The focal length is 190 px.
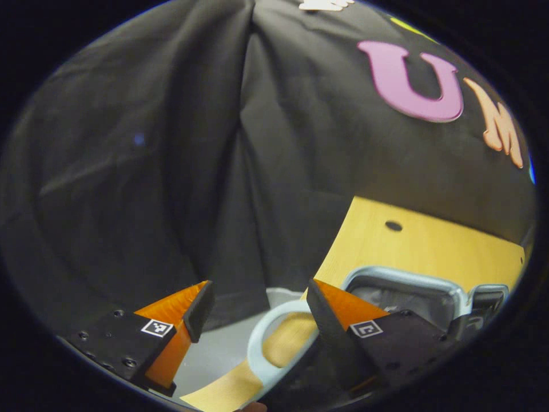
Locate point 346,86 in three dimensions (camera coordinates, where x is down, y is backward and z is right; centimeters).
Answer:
(-36.7, -36.5, 20.2)

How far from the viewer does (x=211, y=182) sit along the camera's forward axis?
20.65 inches

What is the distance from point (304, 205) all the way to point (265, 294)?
52.2cm

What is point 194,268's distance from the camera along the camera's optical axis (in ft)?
1.87

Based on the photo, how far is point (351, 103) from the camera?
392 millimetres

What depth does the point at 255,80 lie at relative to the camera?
44.0cm

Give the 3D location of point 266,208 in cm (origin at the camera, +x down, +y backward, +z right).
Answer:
(0.8, -66.5, -3.0)

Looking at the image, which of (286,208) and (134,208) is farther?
(286,208)

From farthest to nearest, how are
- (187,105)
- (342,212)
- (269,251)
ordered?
(269,251) > (342,212) > (187,105)

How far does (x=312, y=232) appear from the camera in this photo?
67.5cm

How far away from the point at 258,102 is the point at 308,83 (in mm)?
169

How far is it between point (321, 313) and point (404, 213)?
509 mm

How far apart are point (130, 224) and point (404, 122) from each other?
31.19 inches

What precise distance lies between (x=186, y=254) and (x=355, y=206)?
1.845ft

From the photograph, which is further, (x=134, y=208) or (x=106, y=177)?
(x=134, y=208)

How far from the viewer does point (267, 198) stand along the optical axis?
25.42 inches

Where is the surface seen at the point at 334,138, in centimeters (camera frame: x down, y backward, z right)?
(-22.1, -47.5, 17.6)

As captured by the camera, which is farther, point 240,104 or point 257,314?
point 257,314

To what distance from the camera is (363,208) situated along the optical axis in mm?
495

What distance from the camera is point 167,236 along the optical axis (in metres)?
0.47

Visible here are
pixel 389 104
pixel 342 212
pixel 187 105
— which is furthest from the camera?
pixel 342 212

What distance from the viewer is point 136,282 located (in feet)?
1.35

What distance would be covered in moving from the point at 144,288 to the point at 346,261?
1.989 feet
